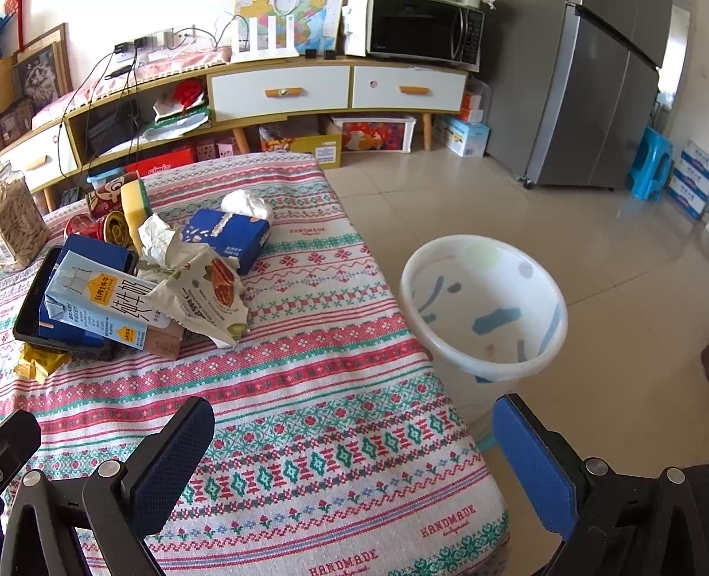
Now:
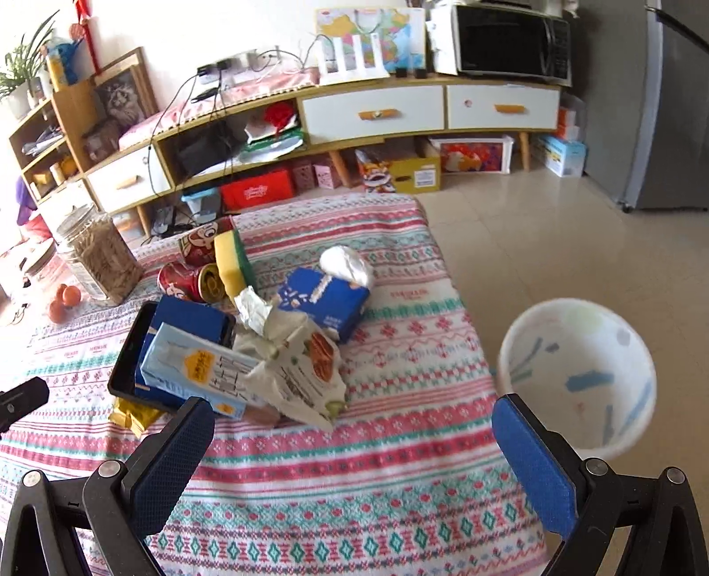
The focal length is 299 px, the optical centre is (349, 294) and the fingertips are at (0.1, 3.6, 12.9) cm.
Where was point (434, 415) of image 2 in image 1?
[339, 333]
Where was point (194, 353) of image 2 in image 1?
[97, 277]
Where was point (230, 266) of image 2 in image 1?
[135, 207]
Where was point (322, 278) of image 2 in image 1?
[223, 215]
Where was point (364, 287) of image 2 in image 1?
[264, 220]
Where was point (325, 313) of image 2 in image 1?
[225, 244]
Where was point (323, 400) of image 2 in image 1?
[225, 323]
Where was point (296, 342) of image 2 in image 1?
[197, 266]
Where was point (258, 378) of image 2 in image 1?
[159, 295]
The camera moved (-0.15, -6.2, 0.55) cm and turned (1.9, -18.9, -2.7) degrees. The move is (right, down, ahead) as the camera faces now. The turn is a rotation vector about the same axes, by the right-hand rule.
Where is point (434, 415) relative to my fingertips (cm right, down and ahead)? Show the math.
Match in image 1: (339, 333)
Lens distortion: too large to triangulate
Depth by eye ≈ 23.0 cm
Right of the camera ≈ 7.1 cm
Down from the camera ≈ 10.2 cm
From the fingertips = (right, down, depth) - fingertips = (7.1, 10.2, 23.0) - (0.1, 3.6, 12.9) = (7.0, 6.6, 10.1) cm
Would closing now pinch that exact spot? no
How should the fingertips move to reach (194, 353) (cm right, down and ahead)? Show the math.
Match in image 1: (97, 277)
Lens distortion: too large to triangulate
Depth by eye ≈ 21.5 cm
Right of the camera ≈ -12.6 cm
Down from the camera ≈ 4.8 cm
From the fingertips = (right, down, depth) - fingertips = (-12.6, 4.8, 21.5) - (0.1, 3.6, 12.9) = (-12.7, 1.2, 8.6) cm
Would closing now pinch that exact spot? no
